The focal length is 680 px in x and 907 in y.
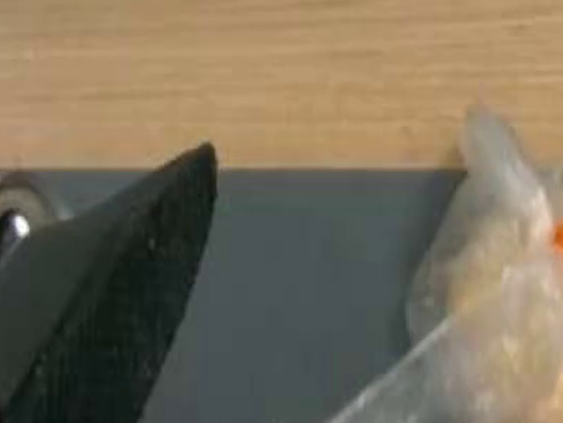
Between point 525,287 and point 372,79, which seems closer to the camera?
point 525,287

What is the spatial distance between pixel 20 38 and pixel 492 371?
1.108 ft

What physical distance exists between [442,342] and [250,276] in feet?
0.401

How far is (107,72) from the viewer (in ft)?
1.314

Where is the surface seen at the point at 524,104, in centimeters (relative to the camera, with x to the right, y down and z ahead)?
(12.0, -3.9, 32.3)

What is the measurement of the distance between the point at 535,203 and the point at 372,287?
0.091 metres

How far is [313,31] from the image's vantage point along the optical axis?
38.9 centimetres

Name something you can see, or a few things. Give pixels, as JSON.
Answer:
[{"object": "small clear food bag", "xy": [525, 350]}]

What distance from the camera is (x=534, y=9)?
0.365m

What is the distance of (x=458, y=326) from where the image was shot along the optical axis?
0.190m

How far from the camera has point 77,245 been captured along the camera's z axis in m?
0.099

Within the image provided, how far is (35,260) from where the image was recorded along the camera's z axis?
0.321 ft

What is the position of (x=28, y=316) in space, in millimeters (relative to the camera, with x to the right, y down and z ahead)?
(-29, 9, 89)

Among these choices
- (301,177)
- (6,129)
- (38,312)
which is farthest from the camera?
(6,129)

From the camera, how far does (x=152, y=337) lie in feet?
0.350

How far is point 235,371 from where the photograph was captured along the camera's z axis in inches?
10.73

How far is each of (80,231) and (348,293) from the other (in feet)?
0.619
